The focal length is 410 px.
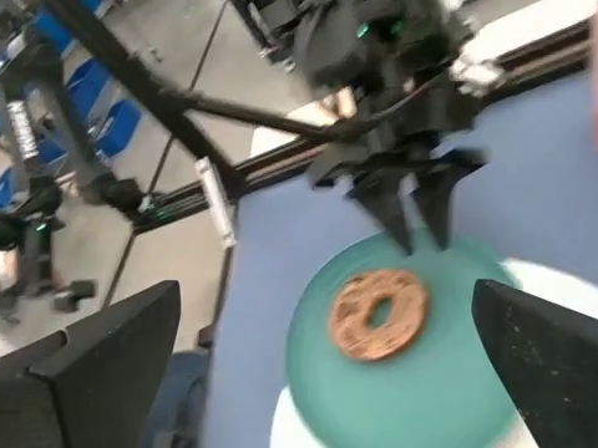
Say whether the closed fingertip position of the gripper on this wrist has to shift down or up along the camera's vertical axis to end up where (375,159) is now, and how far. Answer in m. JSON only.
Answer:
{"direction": "up", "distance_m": 0.074}

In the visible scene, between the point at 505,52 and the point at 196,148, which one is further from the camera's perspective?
the point at 196,148

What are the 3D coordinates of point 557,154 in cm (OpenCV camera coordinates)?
(29.3, -7.8, 46.1)

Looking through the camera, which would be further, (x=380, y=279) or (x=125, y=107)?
(x=125, y=107)

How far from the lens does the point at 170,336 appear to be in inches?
3.83

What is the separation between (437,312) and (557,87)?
13.09 inches

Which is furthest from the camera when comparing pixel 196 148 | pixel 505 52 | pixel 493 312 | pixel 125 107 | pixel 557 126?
pixel 125 107

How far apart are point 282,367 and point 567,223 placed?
0.350 m

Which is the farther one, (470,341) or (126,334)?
(470,341)

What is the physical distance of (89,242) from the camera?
2.883 m

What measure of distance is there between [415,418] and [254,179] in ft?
1.540

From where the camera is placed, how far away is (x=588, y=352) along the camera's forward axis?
71mm

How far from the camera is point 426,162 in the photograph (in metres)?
0.387

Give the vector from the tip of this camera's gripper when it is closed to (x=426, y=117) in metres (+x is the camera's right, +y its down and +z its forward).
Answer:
(0.099, -0.108, 0.228)

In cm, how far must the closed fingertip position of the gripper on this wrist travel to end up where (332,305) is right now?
36.5

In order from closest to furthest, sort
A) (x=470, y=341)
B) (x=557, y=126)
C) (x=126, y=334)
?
(x=126, y=334) < (x=470, y=341) < (x=557, y=126)

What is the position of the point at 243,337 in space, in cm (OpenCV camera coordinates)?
(-7.6, 15.6, 54.4)

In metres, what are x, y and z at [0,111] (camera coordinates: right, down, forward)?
(-0.486, -0.183, 0.631)

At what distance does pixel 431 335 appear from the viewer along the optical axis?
41.7 centimetres

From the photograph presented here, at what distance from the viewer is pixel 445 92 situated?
0.325m

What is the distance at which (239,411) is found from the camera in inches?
19.03

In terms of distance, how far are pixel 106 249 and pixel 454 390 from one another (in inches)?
107.71

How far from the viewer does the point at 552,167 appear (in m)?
0.456

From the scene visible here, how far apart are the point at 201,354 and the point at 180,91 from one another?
0.383m

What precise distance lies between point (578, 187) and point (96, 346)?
492mm

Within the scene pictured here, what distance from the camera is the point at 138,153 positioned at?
10.939ft

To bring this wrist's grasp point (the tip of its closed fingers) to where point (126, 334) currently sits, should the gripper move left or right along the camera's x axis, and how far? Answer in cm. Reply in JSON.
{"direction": "left", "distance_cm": 4.1}
